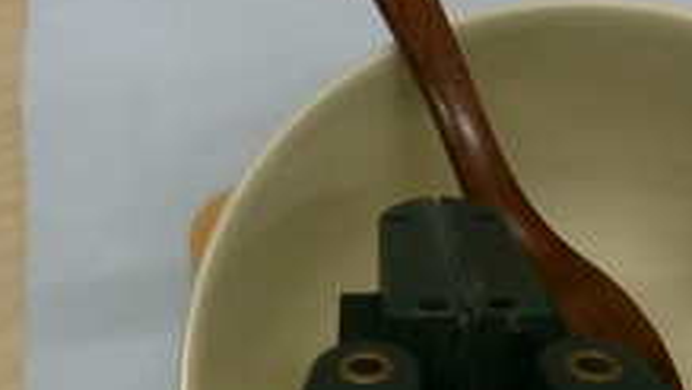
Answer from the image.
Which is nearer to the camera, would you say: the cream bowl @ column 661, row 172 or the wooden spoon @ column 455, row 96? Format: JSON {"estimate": "wooden spoon"}
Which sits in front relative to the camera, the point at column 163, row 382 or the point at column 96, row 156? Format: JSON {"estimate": "point at column 163, row 382"}
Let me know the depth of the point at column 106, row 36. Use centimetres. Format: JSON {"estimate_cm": 23.2}
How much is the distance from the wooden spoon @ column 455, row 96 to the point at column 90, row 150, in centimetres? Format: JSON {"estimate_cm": 13.6}
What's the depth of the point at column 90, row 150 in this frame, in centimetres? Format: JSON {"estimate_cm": 21.4}
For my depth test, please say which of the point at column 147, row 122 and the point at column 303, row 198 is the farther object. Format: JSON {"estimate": "point at column 147, row 122"}
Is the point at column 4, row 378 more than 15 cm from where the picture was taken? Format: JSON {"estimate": true}
